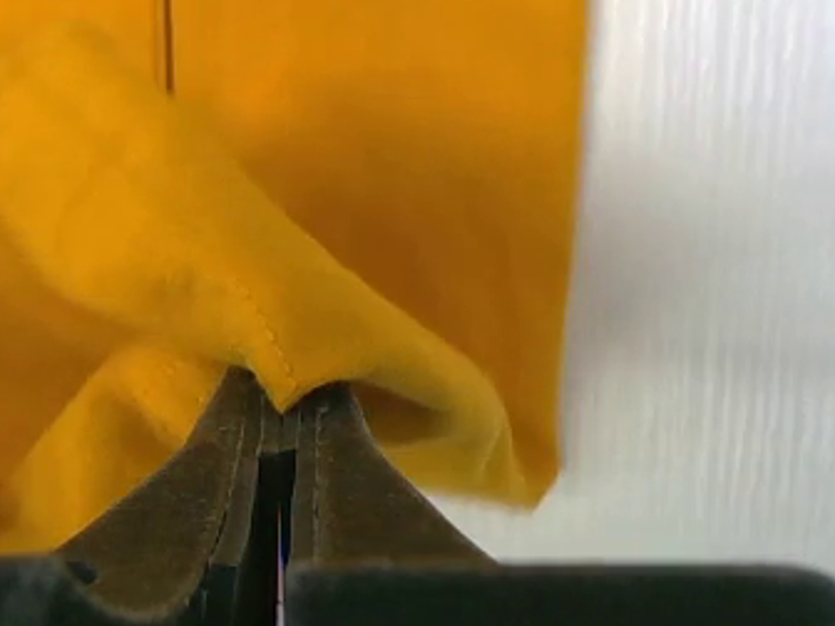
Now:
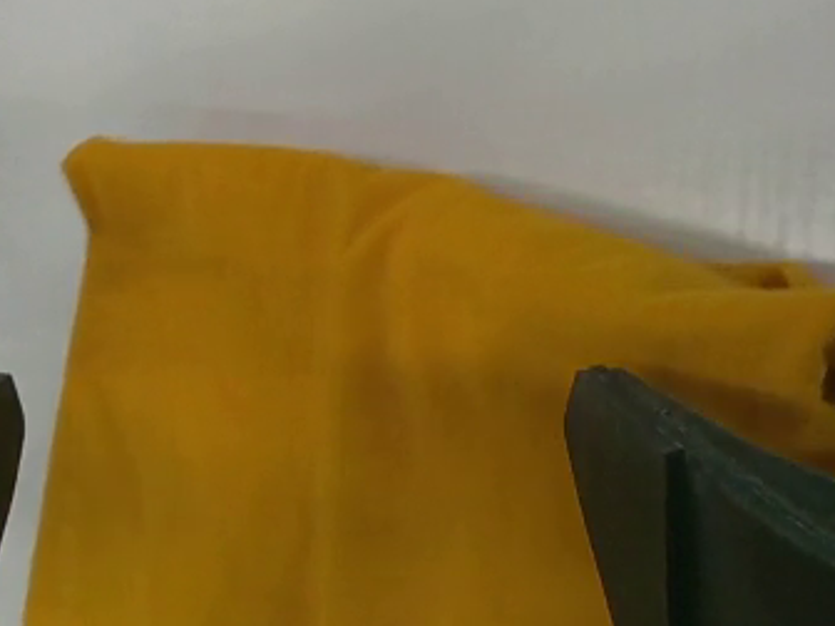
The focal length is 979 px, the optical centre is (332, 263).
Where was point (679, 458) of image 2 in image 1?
on the gripper
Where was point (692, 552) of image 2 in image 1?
on the gripper
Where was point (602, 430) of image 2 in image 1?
on the gripper
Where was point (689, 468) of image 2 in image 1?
on the gripper
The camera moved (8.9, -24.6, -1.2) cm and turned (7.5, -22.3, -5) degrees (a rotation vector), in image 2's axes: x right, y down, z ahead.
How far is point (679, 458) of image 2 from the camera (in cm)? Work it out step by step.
In image 1: it moves with the camera, so can't triangulate
Estimated depth ≈ 10.4 cm
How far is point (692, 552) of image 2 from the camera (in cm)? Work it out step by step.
In image 1: it moves with the camera, so can't triangulate
Estimated depth ≈ 10.2 cm
